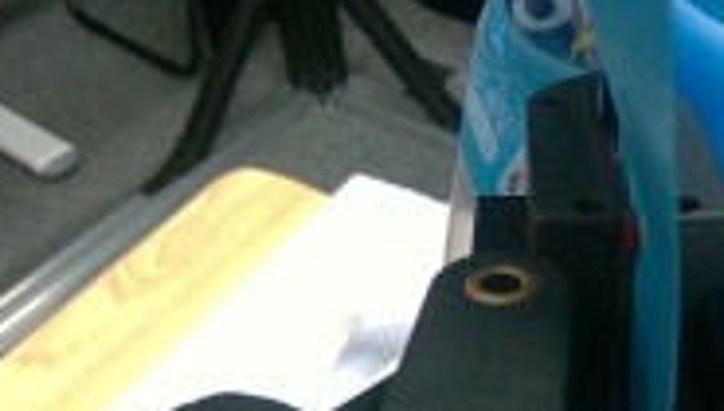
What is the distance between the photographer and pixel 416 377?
65 mm

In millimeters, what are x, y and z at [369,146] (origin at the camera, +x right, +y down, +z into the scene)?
(18, -102, 1483)

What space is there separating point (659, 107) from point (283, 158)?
56.37 inches

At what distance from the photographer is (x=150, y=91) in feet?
5.441

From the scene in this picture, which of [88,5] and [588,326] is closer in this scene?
[588,326]

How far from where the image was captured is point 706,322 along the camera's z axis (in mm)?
74

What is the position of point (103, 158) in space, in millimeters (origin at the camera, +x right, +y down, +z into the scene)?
(-424, -84, 1531)

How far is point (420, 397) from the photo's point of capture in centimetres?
6.3

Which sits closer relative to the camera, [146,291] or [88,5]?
[146,291]

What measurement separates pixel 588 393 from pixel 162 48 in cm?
174.3

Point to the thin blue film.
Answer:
(651, 244)

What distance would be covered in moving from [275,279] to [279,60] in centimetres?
123.5

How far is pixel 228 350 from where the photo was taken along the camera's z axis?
0.433 metres

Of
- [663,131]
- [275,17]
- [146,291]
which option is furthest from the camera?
[275,17]

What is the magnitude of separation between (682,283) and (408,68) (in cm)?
138.7

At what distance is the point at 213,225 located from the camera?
514 mm

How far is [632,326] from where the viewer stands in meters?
0.078

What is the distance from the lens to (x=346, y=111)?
1.556 meters
